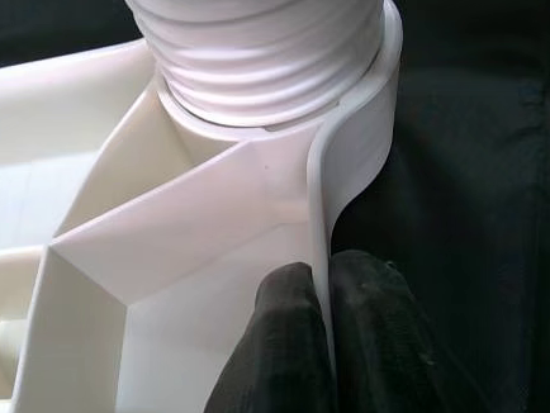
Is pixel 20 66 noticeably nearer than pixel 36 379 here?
No

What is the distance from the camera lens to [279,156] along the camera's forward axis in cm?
11.8

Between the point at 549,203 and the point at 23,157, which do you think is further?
the point at 23,157

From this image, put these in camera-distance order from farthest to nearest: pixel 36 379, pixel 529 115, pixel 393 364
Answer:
1. pixel 529 115
2. pixel 36 379
3. pixel 393 364

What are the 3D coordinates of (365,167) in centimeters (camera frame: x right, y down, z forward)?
(2.3, -0.9, 12.8)

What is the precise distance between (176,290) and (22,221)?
75mm

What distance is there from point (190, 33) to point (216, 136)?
29mm

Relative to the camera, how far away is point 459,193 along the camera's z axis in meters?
0.141

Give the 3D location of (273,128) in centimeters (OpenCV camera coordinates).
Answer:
(0.0, -1.7, 11.3)

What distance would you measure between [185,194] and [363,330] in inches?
2.57

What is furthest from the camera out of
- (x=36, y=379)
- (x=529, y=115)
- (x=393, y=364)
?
(x=529, y=115)

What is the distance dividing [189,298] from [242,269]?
0.64 inches

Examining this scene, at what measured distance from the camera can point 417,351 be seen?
0.199 feet

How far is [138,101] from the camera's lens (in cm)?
14.5

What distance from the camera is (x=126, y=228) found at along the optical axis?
0.410ft

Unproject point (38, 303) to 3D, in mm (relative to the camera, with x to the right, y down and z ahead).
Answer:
(-55, 23, 117)

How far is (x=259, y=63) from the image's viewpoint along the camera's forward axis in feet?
0.300

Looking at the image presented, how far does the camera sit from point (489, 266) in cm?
12.8

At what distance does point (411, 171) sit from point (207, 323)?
7.1 centimetres

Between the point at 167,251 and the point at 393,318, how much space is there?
3.10 inches

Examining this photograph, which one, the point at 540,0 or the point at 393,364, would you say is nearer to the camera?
the point at 393,364

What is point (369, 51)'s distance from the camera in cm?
11.0

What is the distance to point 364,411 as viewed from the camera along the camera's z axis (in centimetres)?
5.7
